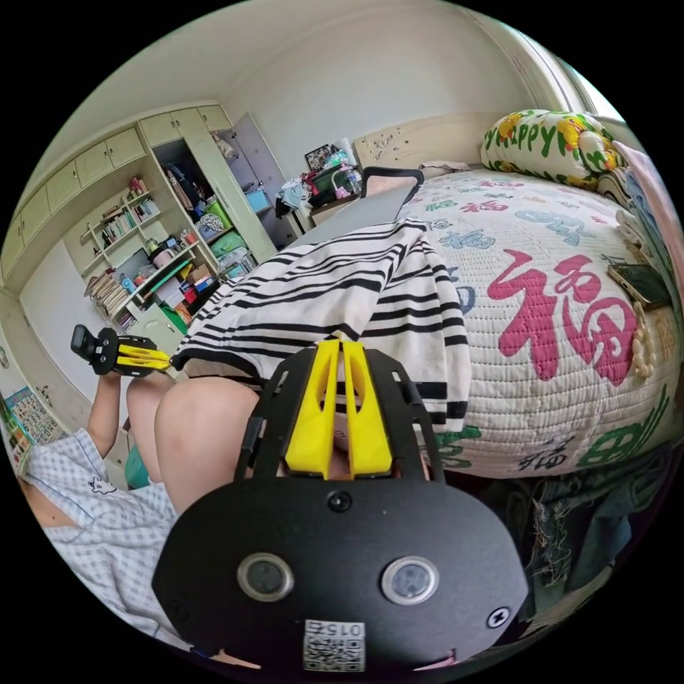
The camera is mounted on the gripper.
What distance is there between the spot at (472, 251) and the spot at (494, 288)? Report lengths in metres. As the crow flies, the spot at (472, 251) to the spot at (494, 288) is 0.092 m.
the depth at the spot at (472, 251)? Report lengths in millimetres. From where the picture was taken, the spot at (472, 251) is about 220 mm away.
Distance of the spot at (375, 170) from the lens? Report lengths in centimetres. The z-distance from the camera to the spot at (375, 170) is 121.5 cm.
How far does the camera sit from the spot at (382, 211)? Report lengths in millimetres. Relative to the camera, the spot at (382, 211) sits at a depth of 575 mm.
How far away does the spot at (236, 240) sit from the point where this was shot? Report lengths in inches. From the viewpoint of this photo, the spot at (236, 240) is 79.3 in away.
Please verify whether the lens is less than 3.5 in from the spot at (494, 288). no
